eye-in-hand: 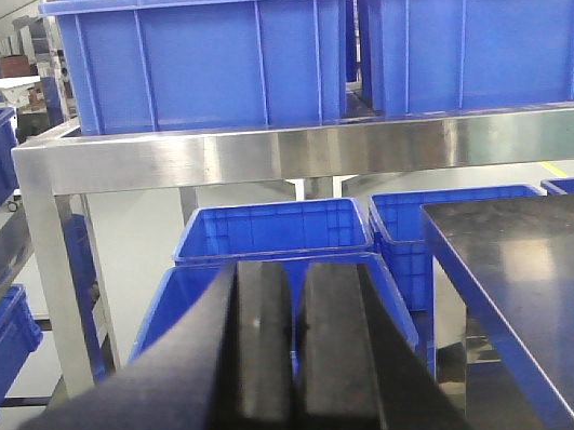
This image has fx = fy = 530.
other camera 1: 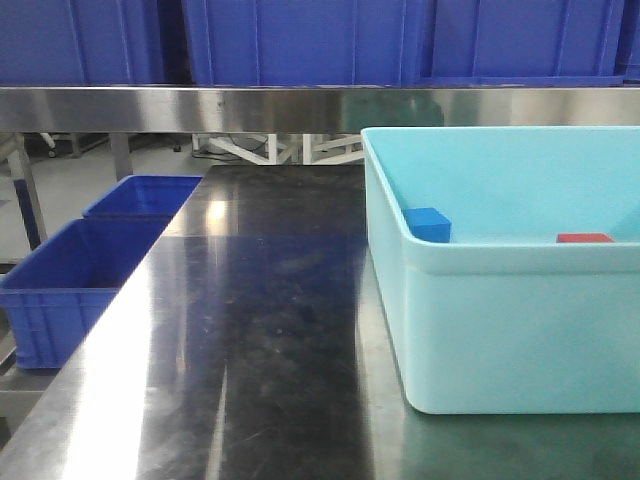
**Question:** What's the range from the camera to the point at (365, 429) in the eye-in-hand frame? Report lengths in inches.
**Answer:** 2.9 inches.

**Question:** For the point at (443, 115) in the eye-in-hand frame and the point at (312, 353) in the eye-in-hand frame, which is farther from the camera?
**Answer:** The point at (443, 115) in the eye-in-hand frame.

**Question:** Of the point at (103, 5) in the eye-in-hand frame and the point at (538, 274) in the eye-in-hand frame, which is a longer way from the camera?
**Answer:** The point at (103, 5) in the eye-in-hand frame.

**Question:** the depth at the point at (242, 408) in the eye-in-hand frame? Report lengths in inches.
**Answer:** 3.2 inches.

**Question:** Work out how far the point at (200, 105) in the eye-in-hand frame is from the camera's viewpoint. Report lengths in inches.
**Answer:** 24.7 inches.

